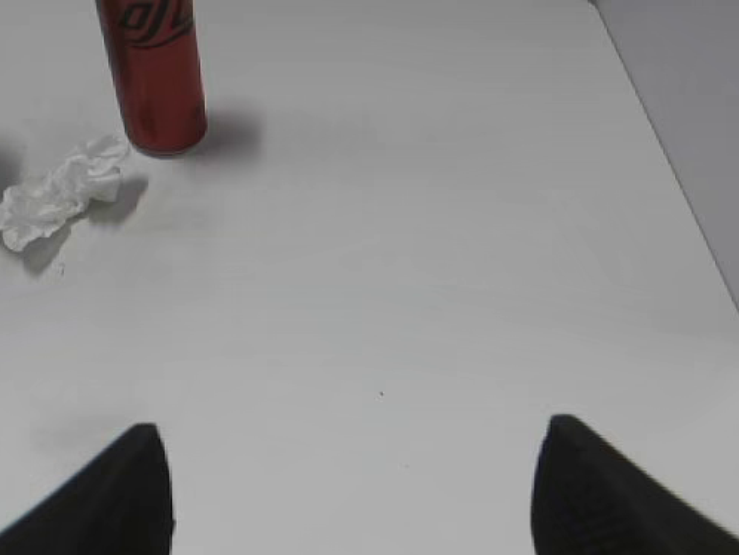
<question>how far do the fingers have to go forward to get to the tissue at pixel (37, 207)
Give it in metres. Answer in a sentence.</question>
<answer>For the fingertips to be even with the tissue at pixel (37, 207), the arm must advance 0.324 m.</answer>
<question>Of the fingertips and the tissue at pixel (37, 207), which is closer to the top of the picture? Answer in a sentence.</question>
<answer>The tissue at pixel (37, 207) is nearer the top of the picture than the fingertips.</answer>
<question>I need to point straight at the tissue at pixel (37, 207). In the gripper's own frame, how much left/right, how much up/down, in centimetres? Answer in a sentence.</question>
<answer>The alignment correction needed for the tissue at pixel (37, 207) in the end effector's frame is 18.1 cm left and 3.9 cm down.</answer>
